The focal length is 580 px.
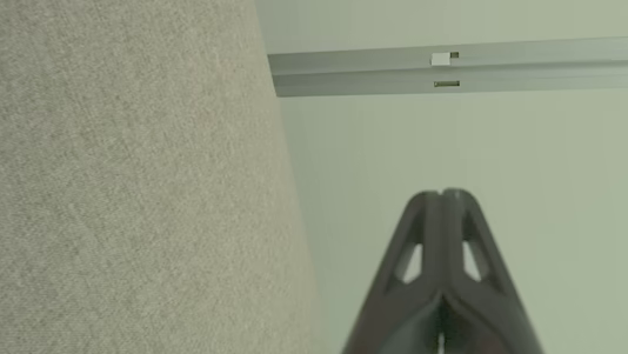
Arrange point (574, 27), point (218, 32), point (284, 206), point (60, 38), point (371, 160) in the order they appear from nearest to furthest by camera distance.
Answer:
point (60, 38), point (218, 32), point (284, 206), point (574, 27), point (371, 160)

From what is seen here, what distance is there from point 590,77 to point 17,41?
67.7cm

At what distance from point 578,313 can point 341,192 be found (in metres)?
0.461

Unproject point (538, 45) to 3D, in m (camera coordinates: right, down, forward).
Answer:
(0.283, -0.169, 0.692)

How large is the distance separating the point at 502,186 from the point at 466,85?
0.175 meters

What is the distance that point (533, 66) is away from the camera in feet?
2.331

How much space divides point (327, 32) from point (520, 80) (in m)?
0.259

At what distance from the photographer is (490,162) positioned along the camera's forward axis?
0.803m

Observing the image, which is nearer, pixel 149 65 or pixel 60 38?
pixel 60 38

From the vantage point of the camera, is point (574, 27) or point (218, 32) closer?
point (218, 32)

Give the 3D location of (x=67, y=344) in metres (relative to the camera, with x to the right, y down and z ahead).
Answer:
(-0.086, 0.059, 0.221)

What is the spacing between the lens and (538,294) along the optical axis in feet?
3.002

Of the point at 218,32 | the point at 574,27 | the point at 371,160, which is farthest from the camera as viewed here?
the point at 371,160

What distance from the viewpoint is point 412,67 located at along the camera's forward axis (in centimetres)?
75.2

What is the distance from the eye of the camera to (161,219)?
27.8 cm

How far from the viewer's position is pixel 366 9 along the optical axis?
2.364 feet

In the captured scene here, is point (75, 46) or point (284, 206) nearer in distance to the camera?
point (75, 46)

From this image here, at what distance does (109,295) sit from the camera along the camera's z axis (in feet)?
0.797

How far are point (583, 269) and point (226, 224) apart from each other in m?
0.732

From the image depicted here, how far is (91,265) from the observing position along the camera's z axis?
23.3 centimetres

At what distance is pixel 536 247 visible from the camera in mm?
868

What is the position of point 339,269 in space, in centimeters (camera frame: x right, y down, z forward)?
(4.4, 15.3, 96.3)

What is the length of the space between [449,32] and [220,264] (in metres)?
0.496
